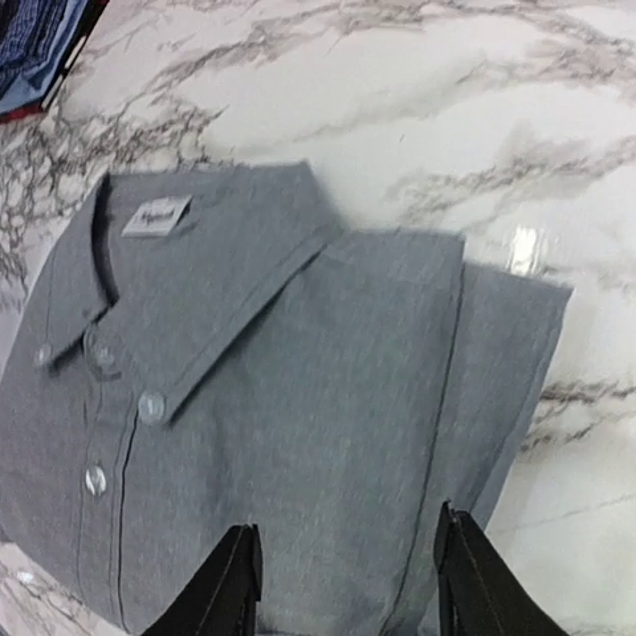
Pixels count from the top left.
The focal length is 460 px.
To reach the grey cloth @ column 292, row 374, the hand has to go left.
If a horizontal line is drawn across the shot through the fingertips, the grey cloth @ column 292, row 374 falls above it.
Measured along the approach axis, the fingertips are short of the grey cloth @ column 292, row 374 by 7.3 centimeters.
